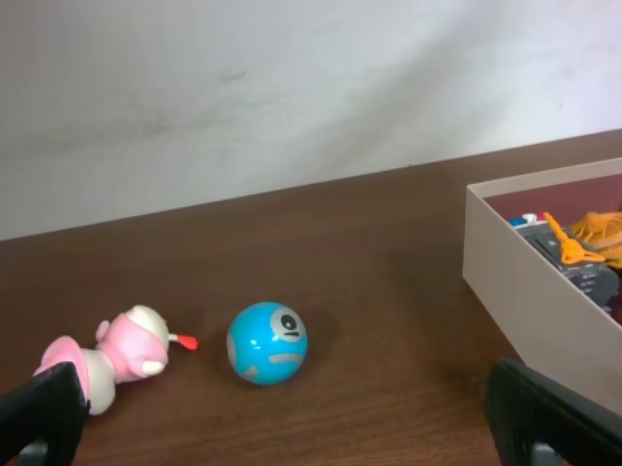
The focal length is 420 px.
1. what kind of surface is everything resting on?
a dark brown wood-look tabletop
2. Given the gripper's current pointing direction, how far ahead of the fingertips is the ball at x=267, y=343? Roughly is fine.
~6in
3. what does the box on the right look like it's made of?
it looks like it's made of cardboard.
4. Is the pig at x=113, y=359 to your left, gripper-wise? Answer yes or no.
yes
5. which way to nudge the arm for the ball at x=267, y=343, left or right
left
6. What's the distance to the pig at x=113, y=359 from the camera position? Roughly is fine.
~13in
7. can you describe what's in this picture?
a pink and white toy and a blue ball with a face-like design sit on a brown surface near a pale wall, with an open box of odds and ends on the right and dark gripper fingers at the bottom edges.
